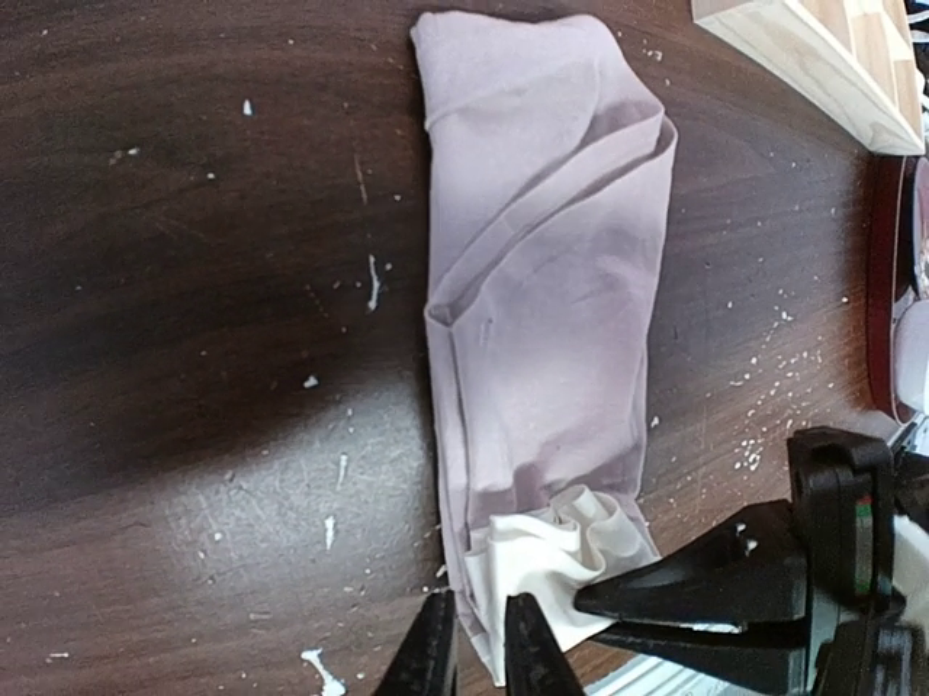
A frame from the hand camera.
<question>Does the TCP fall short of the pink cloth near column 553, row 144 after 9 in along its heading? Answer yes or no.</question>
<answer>no</answer>
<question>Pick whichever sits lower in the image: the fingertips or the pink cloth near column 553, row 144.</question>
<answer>the fingertips</answer>
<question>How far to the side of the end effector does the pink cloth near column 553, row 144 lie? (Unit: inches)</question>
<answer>right by 1</answer>
